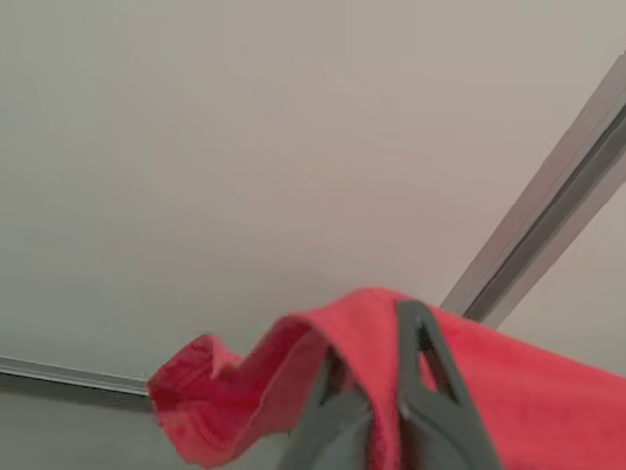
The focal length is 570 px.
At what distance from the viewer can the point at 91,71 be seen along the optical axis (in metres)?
0.30

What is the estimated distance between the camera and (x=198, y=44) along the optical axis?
0.30 meters

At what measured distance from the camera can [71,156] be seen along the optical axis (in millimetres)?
340

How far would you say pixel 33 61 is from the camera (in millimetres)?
302

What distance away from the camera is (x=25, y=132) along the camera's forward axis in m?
0.33

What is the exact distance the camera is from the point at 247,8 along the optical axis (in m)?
0.29

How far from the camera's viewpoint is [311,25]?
0.989 ft
